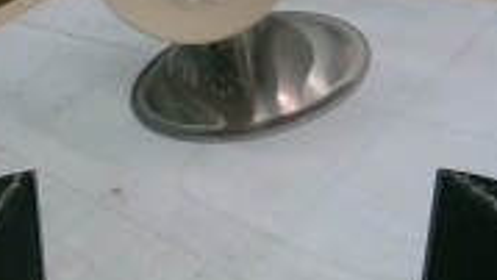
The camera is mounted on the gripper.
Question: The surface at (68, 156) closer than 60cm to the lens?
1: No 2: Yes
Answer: 2

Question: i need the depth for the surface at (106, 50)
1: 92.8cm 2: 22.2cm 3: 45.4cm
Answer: 3

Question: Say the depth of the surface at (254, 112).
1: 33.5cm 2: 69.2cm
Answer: 1

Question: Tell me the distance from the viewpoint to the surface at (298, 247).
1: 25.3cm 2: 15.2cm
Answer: 1

